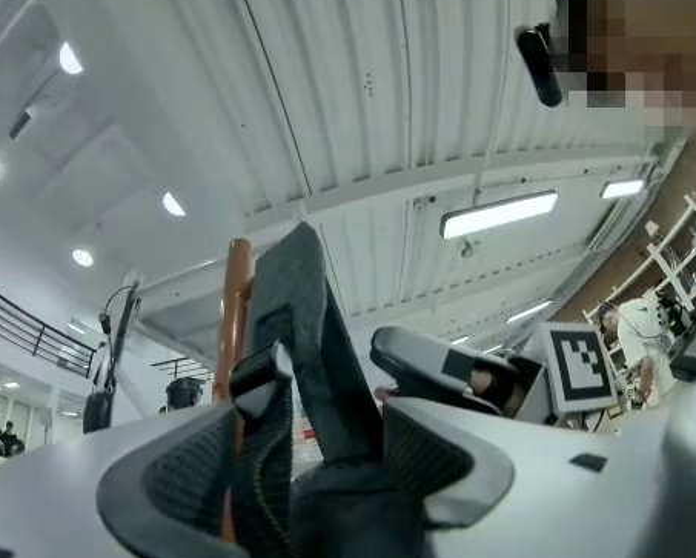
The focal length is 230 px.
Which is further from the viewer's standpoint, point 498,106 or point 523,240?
point 523,240

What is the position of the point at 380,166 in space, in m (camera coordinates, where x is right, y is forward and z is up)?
(0.229, 1.499, 0.755)

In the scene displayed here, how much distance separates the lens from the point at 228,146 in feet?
3.59

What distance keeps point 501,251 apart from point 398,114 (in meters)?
2.34

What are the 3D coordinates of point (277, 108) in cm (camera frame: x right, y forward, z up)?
(-34.2, 103.6, 90.7)

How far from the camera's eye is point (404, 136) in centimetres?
136.0

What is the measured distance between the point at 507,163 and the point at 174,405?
2.30 meters

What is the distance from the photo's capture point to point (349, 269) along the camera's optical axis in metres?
2.28

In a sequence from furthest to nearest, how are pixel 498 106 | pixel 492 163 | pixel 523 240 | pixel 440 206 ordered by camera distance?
pixel 523 240 > pixel 440 206 > pixel 492 163 > pixel 498 106

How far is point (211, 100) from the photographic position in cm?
87.7

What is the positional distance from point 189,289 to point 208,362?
458 millimetres

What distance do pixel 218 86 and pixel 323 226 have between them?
114.9 centimetres

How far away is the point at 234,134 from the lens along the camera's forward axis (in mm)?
1057

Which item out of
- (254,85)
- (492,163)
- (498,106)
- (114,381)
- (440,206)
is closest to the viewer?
(114,381)

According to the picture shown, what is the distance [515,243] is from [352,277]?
2.18 meters

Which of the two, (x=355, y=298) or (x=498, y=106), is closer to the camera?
(x=498, y=106)

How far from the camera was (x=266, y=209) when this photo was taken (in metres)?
1.49

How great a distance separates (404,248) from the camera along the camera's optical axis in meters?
2.23

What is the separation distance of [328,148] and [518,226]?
93.33 inches

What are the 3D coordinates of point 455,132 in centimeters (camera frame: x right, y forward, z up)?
(75.1, 140.7, 98.9)

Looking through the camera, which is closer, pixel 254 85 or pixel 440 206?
pixel 254 85

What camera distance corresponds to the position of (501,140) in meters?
1.51

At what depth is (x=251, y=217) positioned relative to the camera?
1.47 m
